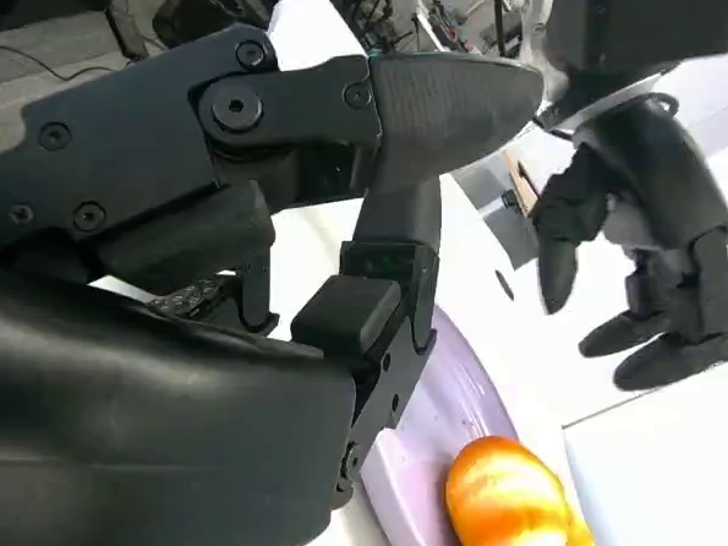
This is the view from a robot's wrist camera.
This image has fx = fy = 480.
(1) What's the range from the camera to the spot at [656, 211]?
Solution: From the viewpoint of this photo, the spot at [656, 211] is 21.5 cm away.
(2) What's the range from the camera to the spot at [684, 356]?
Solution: From the viewpoint of this photo, the spot at [684, 356] is 22.8 cm away.
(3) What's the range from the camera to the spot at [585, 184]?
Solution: From the viewpoint of this photo, the spot at [585, 184] is 23.8 cm away.
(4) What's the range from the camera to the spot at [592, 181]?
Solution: From the viewpoint of this photo, the spot at [592, 181] is 23.7 cm away.
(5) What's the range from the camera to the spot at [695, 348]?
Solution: From the viewpoint of this photo, the spot at [695, 348] is 22.5 cm away.
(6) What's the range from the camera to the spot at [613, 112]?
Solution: From the viewpoint of this photo, the spot at [613, 112] is 22.4 cm away.
